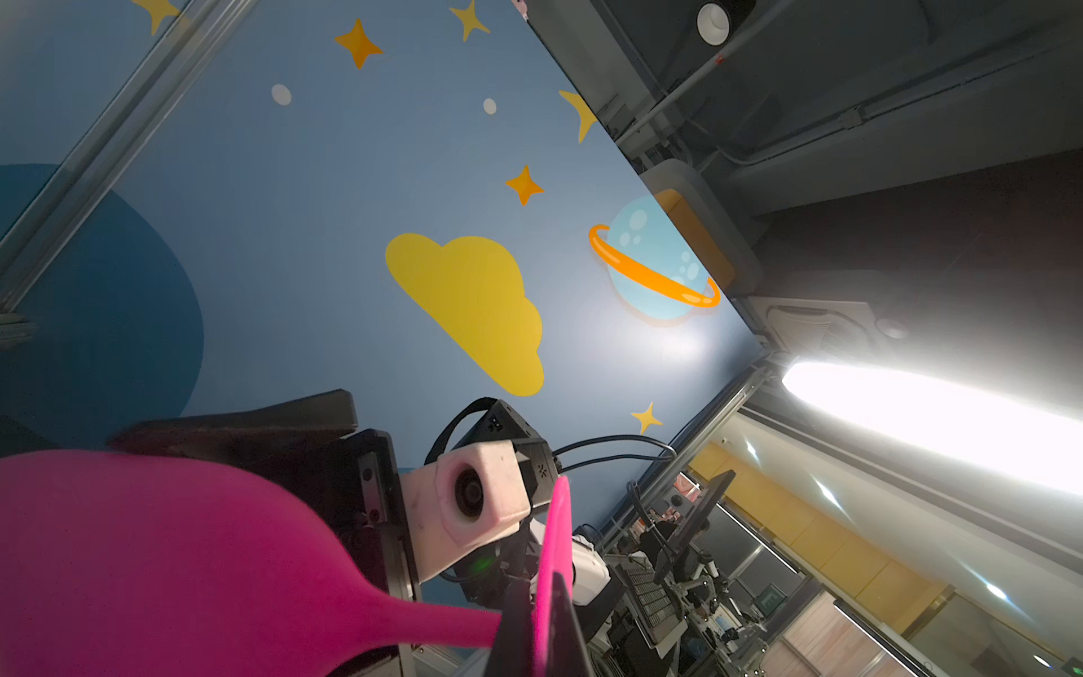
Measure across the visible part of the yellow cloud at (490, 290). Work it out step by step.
Actual size ~ 16.8 cm
Opposite edges: (448, 333), (517, 264)
Size in pixels = sqrt((517 - 448)**2 + (333 - 264)**2) = 98 px
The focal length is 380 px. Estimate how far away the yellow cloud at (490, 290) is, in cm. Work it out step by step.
Distance = focal length * actual size / size in pixels = 380 * 16.8 / 98 = 65.1 cm
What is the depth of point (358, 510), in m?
0.20
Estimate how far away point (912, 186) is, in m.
2.01
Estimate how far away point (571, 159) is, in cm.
65.3
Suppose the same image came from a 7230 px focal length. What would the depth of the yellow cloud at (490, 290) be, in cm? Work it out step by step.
Distance = focal length * actual size / size in pixels = 7230 * 16.8 / 98 = 1239.4 cm
